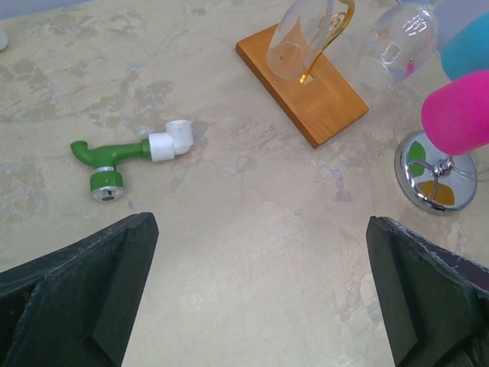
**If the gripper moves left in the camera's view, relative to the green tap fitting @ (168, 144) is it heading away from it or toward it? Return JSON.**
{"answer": "toward it"}

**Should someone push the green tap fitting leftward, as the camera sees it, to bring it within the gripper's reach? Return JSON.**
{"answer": "no"}

